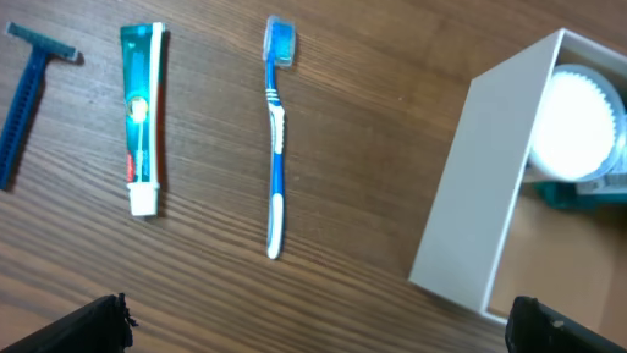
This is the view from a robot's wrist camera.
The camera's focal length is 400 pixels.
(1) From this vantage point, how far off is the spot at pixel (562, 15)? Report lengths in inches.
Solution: 14.3 inches
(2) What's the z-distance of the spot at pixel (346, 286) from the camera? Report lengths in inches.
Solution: 12.3 inches
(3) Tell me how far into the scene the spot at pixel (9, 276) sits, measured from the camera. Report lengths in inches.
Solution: 11.0 inches
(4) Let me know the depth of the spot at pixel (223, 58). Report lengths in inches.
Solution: 12.3 inches
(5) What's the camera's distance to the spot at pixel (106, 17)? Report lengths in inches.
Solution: 11.9 inches
